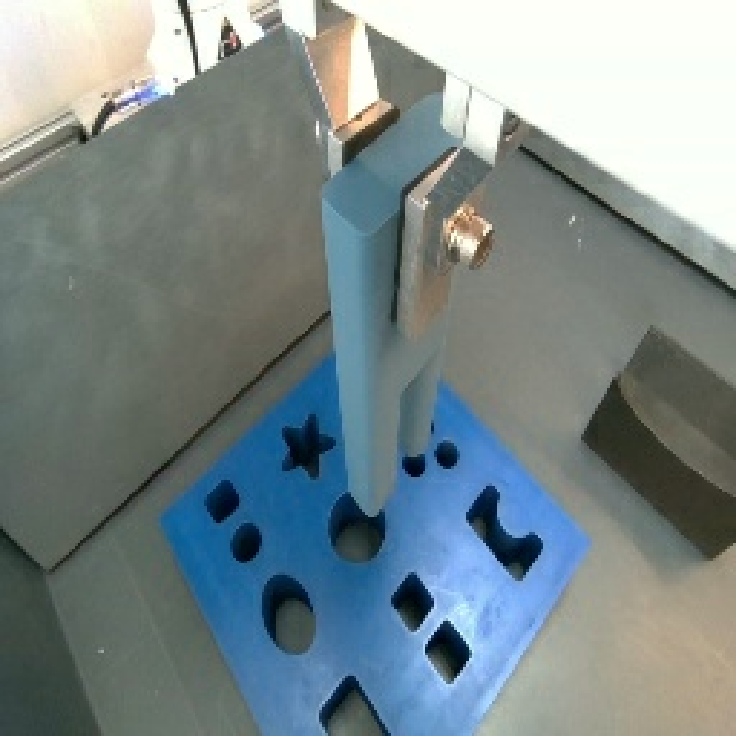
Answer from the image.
the spot at pixel (536, 412) range from camera	433 millimetres
the blue board at (274, 547) distance from viewpoint	333 millimetres
the spot at pixel (271, 677) observed depth	294 millimetres
distance camera to the spot at pixel (268, 67)	444 millimetres
the spot at pixel (257, 677) distance to camera	294 millimetres
the spot at pixel (403, 645) distance from viewpoint	300 millimetres
the spot at pixel (610, 659) or the spot at pixel (145, 260) farther away	the spot at pixel (145, 260)
